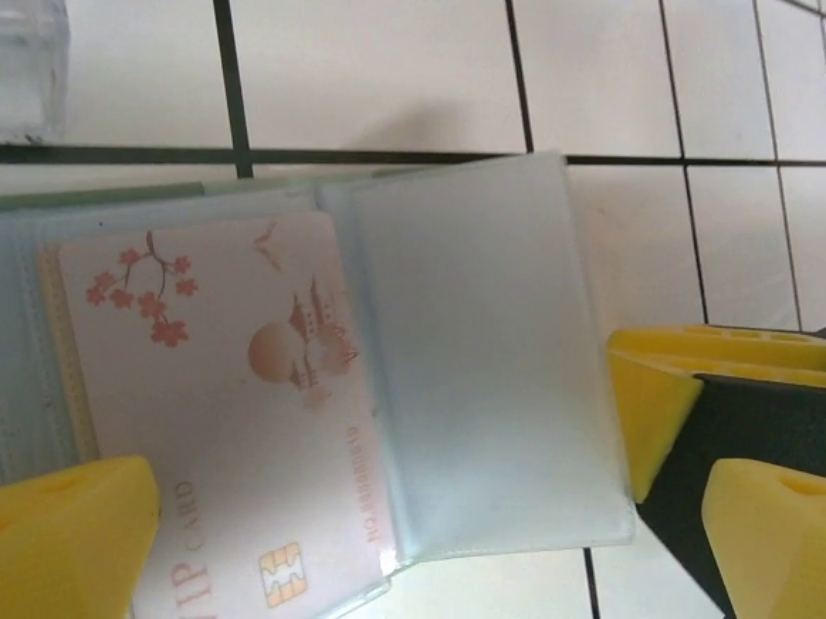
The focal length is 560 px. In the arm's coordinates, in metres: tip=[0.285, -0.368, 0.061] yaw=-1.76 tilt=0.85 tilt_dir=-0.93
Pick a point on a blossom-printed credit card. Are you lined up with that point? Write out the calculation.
Blossom-printed credit card: at (216, 334)
Going straight down, the gripper lands at: (312, 449)
Error right in the picture ≈ -0.023 m
Error up in the picture ≈ 0.026 m
Picture right, in the arm's axes = (cos(yaw), sin(yaw)) = (cos(-1.76), sin(-1.76)) = (-0.188, -0.982)
Picture up, in the arm's axes = (-sin(yaw), cos(yaw)) = (0.982, -0.188)
Move = error right * picture right + error up * picture up = -0.023 * (-0.188, -0.982) + 0.026 * (0.982, -0.188) = (0.030, 0.018) m
New position = tip + move = (0.285, -0.368) + (0.030, 0.018) = (0.315, -0.350) m
Length of the move = sqrt(0.030^2 + 0.018^2) = 0.035 m
Lined up (within 0.02 m)? 0.035 >= 0.02, so no
